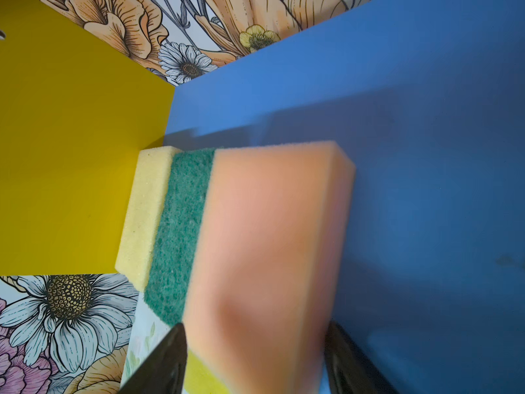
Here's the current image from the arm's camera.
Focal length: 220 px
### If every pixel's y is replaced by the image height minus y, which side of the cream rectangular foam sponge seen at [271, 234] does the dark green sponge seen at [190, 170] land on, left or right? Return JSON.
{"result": "left"}

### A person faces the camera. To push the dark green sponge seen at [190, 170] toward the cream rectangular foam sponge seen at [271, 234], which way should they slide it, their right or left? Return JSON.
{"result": "left"}

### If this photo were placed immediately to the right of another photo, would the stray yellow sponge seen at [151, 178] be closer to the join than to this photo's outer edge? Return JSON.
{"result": "yes"}

